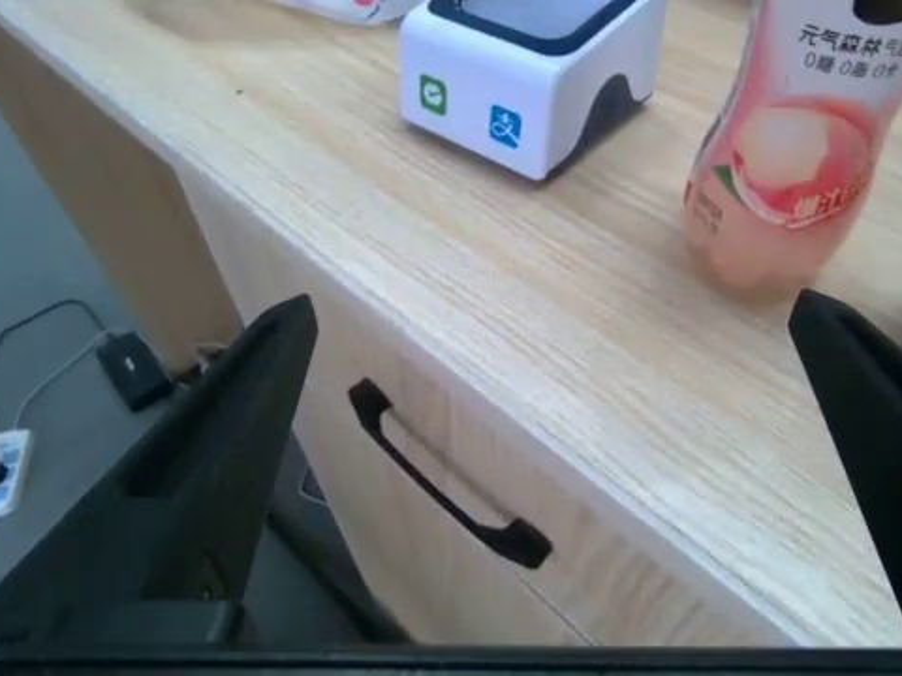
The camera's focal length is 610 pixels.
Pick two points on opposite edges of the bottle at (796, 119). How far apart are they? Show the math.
True span ≈ 5.7 cm
Edges: (735, 87), (877, 161)
Span in the image = sqrt((877 - 735)^2 + (161 - 87)^2) = 160 px
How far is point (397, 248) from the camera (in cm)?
28.5
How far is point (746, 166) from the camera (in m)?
0.222
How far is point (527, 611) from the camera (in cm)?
42.5
